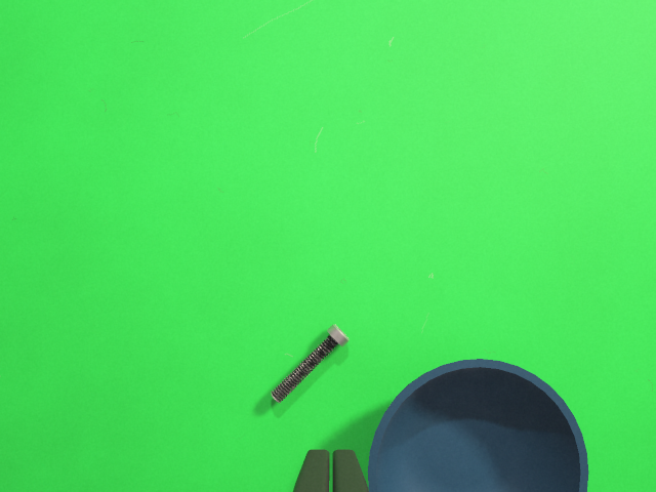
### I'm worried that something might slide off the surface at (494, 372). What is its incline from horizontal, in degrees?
64°

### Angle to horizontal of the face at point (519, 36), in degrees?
0°

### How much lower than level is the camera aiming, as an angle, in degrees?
87°

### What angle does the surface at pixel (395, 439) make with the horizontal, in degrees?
46°

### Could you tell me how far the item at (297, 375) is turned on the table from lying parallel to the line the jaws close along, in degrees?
45°

